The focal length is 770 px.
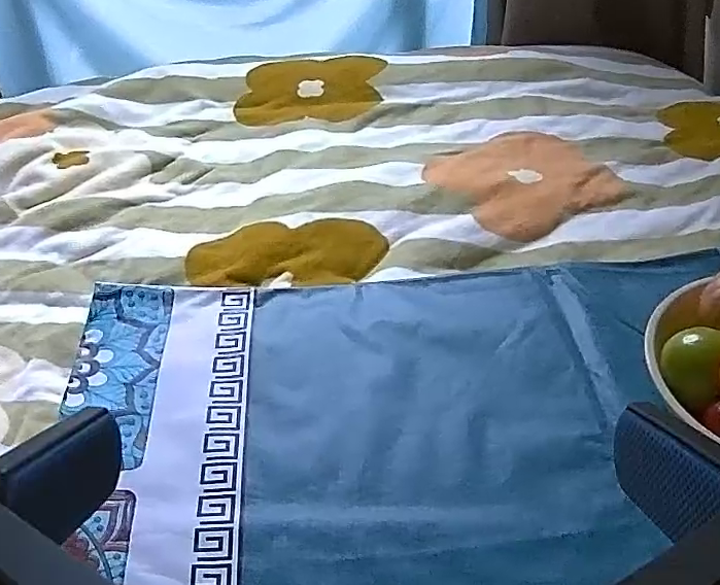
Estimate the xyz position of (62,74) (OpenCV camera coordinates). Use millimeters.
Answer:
(-729, -522, 1722)

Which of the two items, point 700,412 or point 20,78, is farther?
point 20,78

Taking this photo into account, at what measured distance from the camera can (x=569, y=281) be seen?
59.6 centimetres

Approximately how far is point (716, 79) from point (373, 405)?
57.32 inches

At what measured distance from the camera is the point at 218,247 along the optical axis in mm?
1007

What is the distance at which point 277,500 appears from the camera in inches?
17.23

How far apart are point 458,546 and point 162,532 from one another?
167 mm

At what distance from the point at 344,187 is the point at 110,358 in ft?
2.006

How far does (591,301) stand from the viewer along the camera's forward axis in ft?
1.888

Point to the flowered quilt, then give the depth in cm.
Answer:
[278,164], 118.1 cm

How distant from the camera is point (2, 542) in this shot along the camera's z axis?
0.078 metres

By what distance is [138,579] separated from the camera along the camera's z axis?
38.9 centimetres

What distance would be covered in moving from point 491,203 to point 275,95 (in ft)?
1.687

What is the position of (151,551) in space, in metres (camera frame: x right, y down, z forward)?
(-0.117, 0.147, 0.405)

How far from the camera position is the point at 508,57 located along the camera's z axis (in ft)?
4.726

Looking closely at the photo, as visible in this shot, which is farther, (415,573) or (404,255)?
(404,255)

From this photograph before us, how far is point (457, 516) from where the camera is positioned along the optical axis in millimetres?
423

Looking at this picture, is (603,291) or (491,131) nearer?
(603,291)
